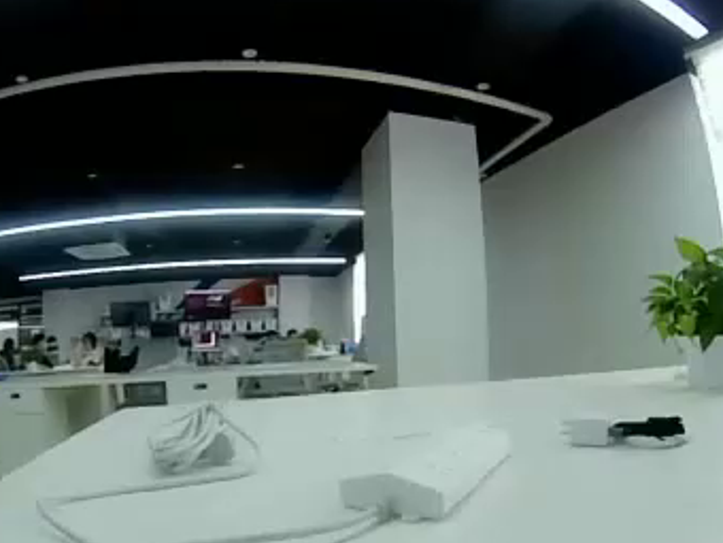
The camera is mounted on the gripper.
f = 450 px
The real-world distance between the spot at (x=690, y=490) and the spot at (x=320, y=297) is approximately 5.54 m.
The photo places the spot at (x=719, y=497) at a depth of 0.24 m.
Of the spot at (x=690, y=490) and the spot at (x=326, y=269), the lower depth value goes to the spot at (x=690, y=490).
